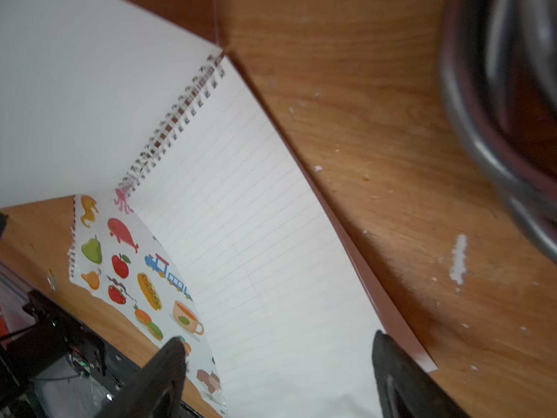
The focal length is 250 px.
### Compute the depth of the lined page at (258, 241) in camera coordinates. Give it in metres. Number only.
0.185

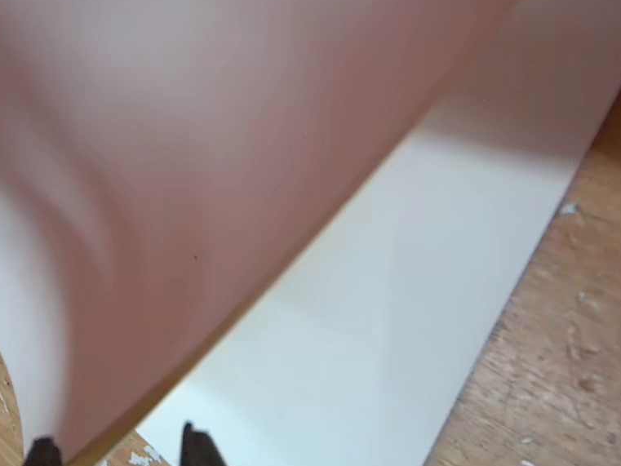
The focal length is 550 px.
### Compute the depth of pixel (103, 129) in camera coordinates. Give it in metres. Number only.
0.182

